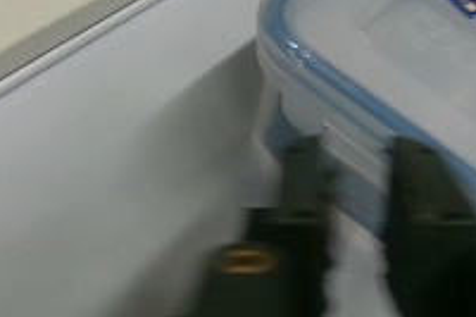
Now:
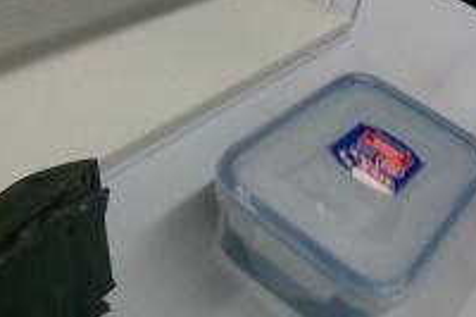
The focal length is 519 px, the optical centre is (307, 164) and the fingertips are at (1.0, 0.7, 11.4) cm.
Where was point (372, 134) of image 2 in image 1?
out of view
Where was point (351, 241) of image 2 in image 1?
out of view
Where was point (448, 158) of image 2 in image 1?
out of view
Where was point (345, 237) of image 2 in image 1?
[475, 127]
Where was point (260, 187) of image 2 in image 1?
[331, 43]
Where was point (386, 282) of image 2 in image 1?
out of view
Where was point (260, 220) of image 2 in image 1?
[333, 96]
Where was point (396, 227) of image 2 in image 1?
out of view
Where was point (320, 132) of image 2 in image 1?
out of view
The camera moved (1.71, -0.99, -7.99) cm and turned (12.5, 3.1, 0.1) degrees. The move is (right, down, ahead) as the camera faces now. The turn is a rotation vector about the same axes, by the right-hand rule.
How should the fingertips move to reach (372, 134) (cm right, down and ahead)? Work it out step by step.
Match in image 1: out of view, so can't triangulate
Estimated depth ~ 24.0 cm
Right of the camera = (x - centre x) * depth / focal length = (372 - 307) * 24.0 / 519 = 3.0 cm
Down from the camera = (y - centre y) * depth / focal length = (134 - 164) * 24.0 / 519 = -1.4 cm
From the fingertips = (right, down, depth) - fingertips = (3.0, -1.4, 24.0) - (1.0, 0.7, 11.4) = (2.0, -2.1, 12.6) cm
If I closed now, would that point be between the fingertips? no
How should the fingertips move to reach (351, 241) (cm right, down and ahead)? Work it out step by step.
Match in image 1: out of view, so can't triangulate
Estimated depth ~ 19.3 cm
Right of the camera = (x - centre x) * depth / focal length = (351 - 307) * 19.3 / 519 = 1.6 cm
Down from the camera = (y - centre y) * depth / focal length = (241 - 164) * 19.3 / 519 = 2.9 cm
From the fingertips = (right, down, depth) - fingertips = (1.6, 2.9, 19.3) - (1.0, 0.7, 11.4) = (0.6, 2.2, 7.9) cm
If I closed now, would that point be between the fingertips? no
